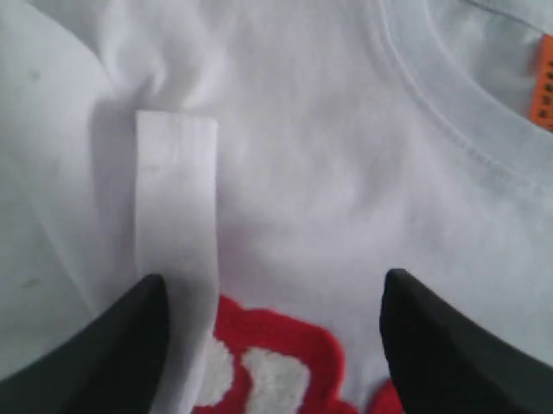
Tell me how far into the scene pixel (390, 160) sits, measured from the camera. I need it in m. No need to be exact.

0.15

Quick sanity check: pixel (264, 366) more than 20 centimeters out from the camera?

No.

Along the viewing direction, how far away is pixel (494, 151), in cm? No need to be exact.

15

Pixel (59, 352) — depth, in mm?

79

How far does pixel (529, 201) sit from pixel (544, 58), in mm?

51

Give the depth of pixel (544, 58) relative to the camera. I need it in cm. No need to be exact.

15

